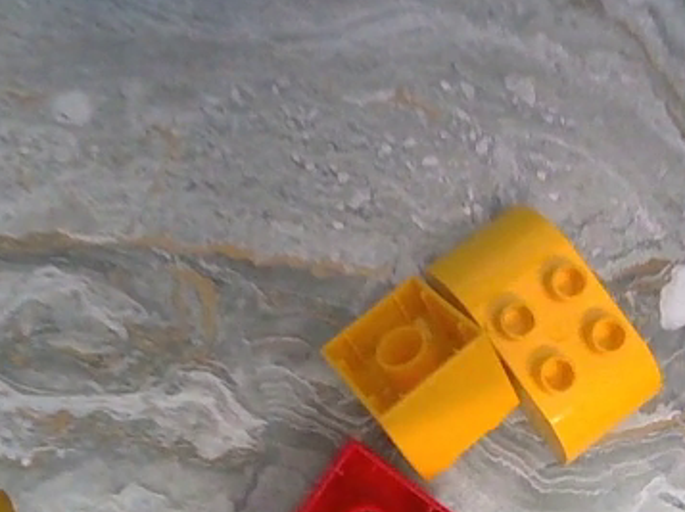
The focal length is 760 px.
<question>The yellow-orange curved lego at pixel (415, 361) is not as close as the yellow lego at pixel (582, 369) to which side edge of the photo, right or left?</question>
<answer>right</answer>
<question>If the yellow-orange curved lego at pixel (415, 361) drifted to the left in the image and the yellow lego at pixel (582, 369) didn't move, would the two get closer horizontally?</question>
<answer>no</answer>
